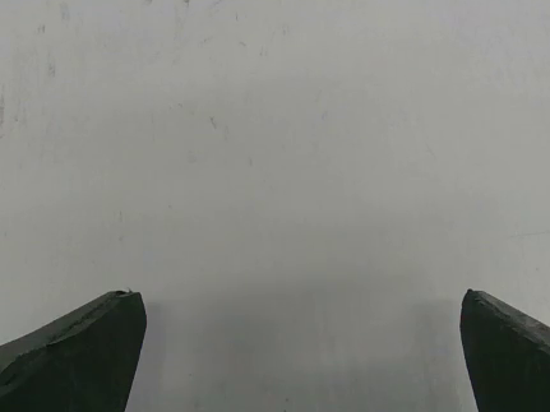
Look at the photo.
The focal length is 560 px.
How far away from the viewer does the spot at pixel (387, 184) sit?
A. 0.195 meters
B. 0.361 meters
A

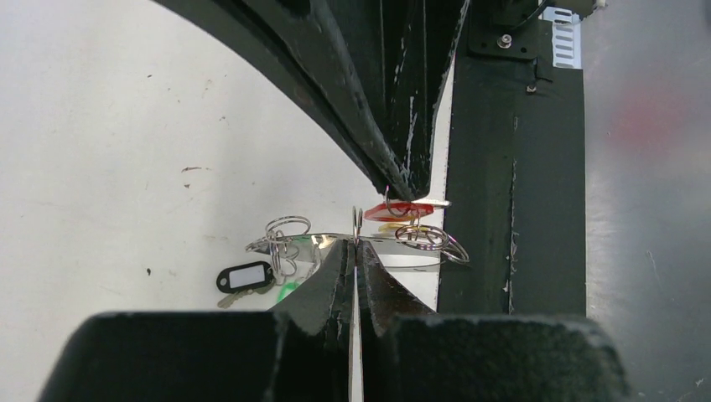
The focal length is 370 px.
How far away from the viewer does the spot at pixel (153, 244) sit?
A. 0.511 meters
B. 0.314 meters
B

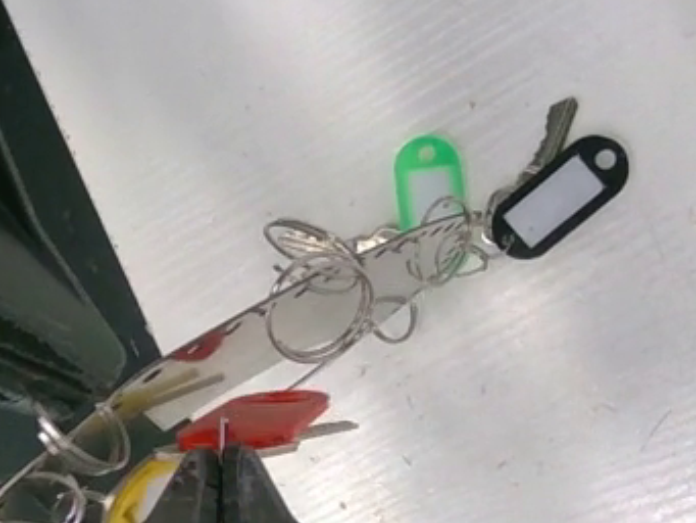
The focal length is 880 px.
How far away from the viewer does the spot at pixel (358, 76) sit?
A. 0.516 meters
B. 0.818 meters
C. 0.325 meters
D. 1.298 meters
C

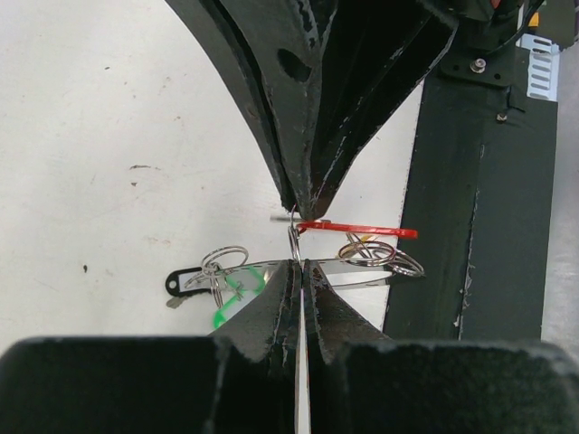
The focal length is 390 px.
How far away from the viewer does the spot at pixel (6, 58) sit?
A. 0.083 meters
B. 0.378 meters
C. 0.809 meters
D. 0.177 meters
B

